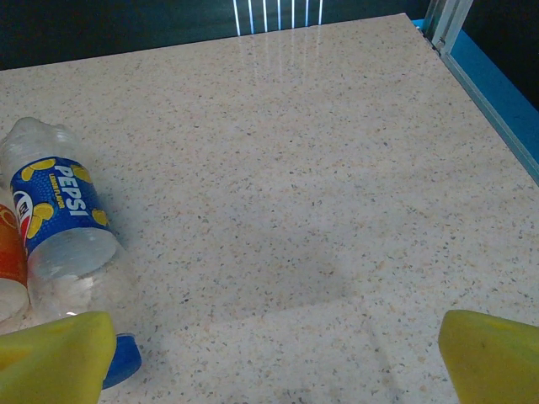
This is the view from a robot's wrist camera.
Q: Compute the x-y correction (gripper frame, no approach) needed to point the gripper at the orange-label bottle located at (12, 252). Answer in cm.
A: To line the gripper up with the orange-label bottle located at (12, 252) in its own frame, it should move 19.0 centimeters to the left and 6.4 centimeters down.
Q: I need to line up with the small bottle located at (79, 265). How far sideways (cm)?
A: Measured sideways from the fingers, the position of the small bottle located at (79, 265) is 12.1 centimeters to the left.
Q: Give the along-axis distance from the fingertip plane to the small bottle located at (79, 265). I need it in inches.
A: Looking down the gripper's axis, the fingertips are behind the small bottle located at (79, 265) by 3.9 inches.
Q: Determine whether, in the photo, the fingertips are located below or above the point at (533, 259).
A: The fingertips appear below the point at (533, 259) in the photo.
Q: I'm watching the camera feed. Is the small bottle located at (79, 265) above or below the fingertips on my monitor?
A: In the camera image, the small bottle located at (79, 265) is above the fingertips.
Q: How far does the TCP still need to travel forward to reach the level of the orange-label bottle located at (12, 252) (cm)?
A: To be level with the orange-label bottle located at (12, 252), the gripper must still advance 12.9 centimeters.
